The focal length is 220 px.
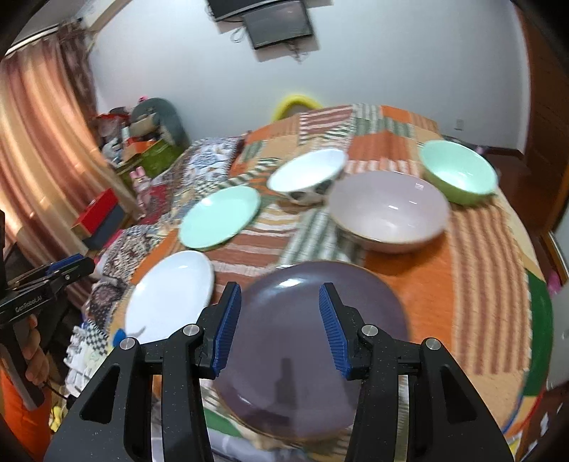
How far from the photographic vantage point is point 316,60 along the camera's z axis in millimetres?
1051

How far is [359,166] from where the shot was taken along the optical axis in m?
0.389

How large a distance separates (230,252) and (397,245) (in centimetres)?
24.5

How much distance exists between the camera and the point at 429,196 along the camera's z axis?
23.4 cm

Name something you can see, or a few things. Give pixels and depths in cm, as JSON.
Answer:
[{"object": "purple plate", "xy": [313, 352], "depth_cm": 18.3}]

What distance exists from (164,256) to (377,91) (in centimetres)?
151.7

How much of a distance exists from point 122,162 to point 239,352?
1.671 metres

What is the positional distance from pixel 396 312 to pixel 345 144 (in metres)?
0.472

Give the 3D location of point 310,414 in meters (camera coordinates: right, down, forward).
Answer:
(0.026, 0.146, 0.135)

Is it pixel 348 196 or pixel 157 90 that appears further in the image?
pixel 157 90

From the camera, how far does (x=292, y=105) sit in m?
1.302

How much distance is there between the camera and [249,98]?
131.2cm

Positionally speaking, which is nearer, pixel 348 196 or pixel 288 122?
pixel 348 196

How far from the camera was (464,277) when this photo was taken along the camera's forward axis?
6.81 inches

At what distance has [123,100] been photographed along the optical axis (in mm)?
1309

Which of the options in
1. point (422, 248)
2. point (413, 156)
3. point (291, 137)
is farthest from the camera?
point (291, 137)

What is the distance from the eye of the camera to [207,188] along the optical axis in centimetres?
69.2

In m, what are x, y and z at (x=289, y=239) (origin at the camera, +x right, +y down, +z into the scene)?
(0.015, 0.005, 0.310)
